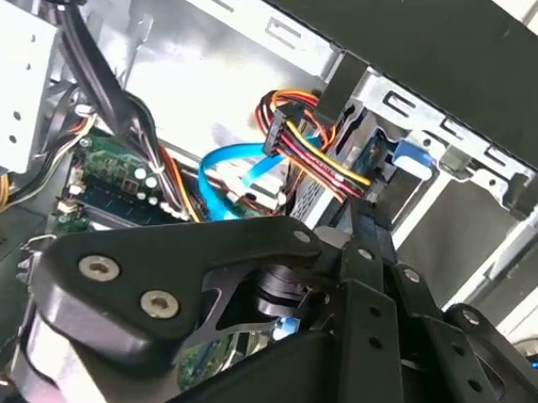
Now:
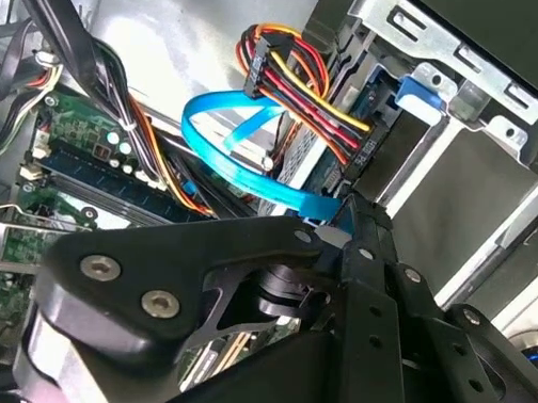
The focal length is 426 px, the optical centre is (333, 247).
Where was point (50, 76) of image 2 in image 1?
[86, 123]
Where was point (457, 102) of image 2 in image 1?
[446, 156]
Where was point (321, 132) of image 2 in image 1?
[329, 185]
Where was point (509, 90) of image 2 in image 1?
[488, 151]
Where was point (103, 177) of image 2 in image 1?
[131, 209]
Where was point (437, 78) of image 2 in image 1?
[427, 141]
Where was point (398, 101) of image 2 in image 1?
[394, 161]
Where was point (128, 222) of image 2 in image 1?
hidden
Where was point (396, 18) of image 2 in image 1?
[390, 100]
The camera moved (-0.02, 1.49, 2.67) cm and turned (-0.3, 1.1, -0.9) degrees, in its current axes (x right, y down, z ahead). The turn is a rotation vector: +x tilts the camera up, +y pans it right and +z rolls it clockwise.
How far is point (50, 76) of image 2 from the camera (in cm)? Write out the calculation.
Same point in image 1: (86, 123)
Lens distortion: small
Corrected for the turn = (86, 123) rotated by (0.3, -1.1, 0.9) degrees = (77, 115)
Shift in y = 115 - 76 = 39 px
Pixels from centre = 115 - 247 = -132 px
Depth = (focal length * move down - pixels from centre * move ahead) / shift = (426 * 1.49 - (-132) * 2.67) / 39 = (634.74 - (-352.44)) / 39 = 987.18 / 39 = 25.3 cm
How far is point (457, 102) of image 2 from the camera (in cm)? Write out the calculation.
Same point in image 1: (446, 156)
Lens distortion: small
Corrected for the turn = (446, 156) rotated by (0.3, -1.1, 0.9) degrees = (439, 156)
Shift in y = 156 - 102 = 54 px
Pixels from centre = 156 - 247 = -91 px
Depth = (focal length * move down - pixels from centre * move ahead) / shift = (426 * 1.49 - (-91) * 2.67) / 54 = (634.74 - (-242.97)) / 54 = 877.71 / 54 = 16.3 cm
